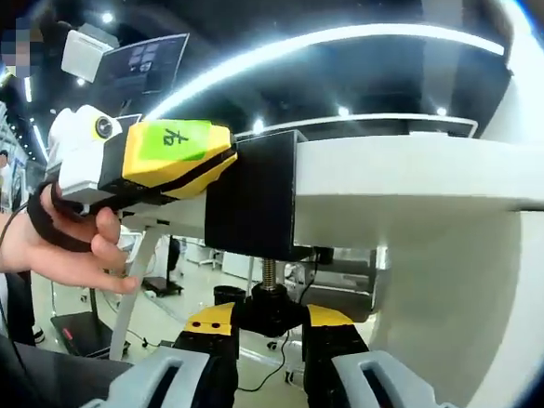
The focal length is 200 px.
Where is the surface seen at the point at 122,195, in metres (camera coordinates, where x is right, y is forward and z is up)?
(-0.080, 0.082, 0.005)

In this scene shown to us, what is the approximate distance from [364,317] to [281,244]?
89.3 cm

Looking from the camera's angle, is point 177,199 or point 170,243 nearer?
point 177,199

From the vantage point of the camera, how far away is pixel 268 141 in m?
0.081

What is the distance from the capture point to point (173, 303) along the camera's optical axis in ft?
4.587

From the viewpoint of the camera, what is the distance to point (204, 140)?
0.243ft

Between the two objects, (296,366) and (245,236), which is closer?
(245,236)

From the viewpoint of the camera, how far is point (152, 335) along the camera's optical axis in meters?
0.829

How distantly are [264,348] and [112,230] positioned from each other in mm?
1212

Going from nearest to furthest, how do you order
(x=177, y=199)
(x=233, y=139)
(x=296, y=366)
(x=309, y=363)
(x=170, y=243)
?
1. (x=309, y=363)
2. (x=233, y=139)
3. (x=177, y=199)
4. (x=296, y=366)
5. (x=170, y=243)

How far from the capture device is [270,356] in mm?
864

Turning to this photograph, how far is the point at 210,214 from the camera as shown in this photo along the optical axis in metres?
0.094

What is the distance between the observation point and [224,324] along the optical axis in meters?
0.077

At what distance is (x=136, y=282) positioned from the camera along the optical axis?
12.7 cm

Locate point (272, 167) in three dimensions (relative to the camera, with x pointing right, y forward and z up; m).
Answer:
(0.000, 0.079, 0.015)

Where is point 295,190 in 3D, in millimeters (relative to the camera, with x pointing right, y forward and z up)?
(9, 75, 5)

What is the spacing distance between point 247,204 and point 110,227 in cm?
9.1

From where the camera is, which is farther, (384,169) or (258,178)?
(258,178)

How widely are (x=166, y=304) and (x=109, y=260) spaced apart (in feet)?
5.545

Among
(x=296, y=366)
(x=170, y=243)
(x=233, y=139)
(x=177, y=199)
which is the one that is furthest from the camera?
(x=170, y=243)

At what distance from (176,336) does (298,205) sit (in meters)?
1.330

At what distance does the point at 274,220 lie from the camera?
76 mm

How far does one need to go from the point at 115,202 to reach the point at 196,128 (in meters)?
0.069
